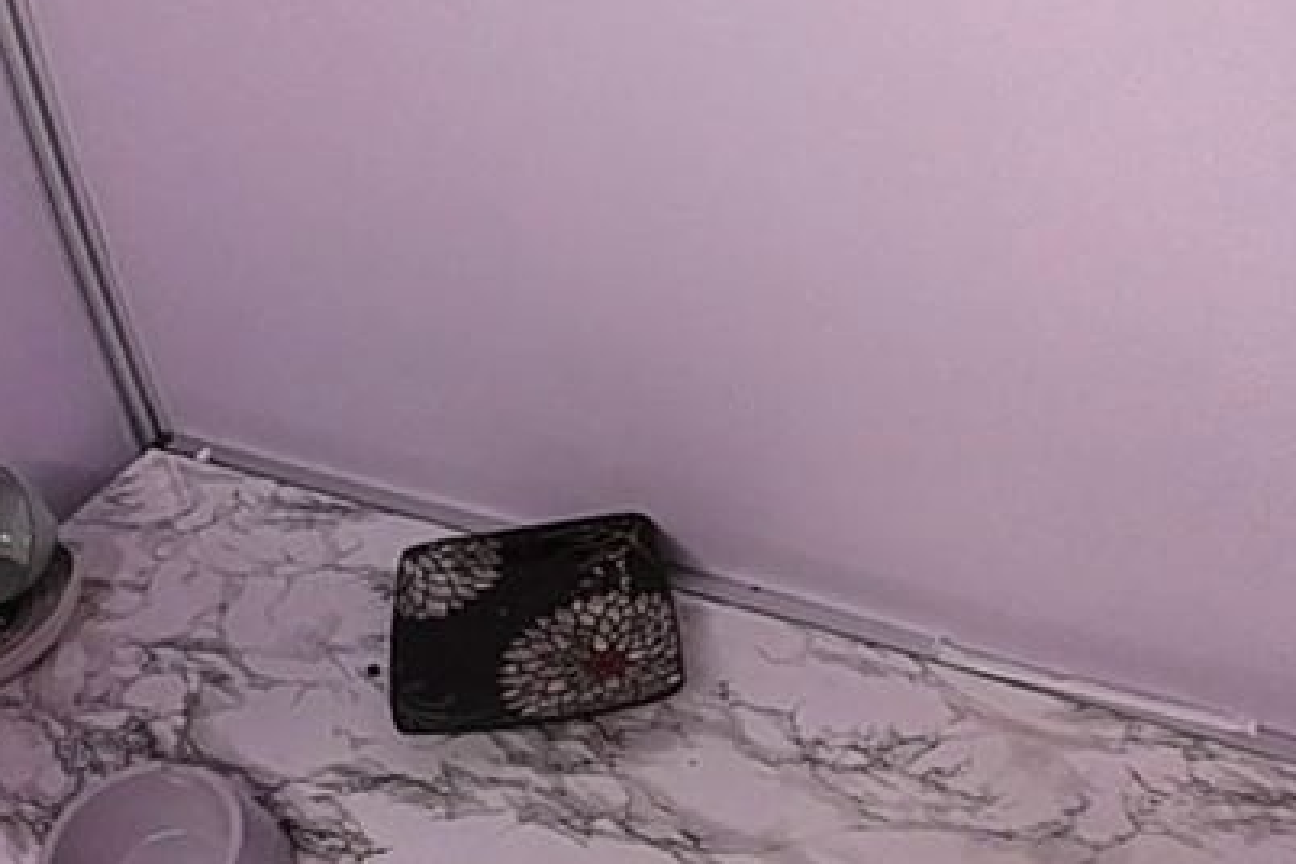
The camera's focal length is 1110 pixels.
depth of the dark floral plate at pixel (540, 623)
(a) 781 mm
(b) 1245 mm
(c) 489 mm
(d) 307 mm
a
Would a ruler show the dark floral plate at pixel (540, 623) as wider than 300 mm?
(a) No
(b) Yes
a
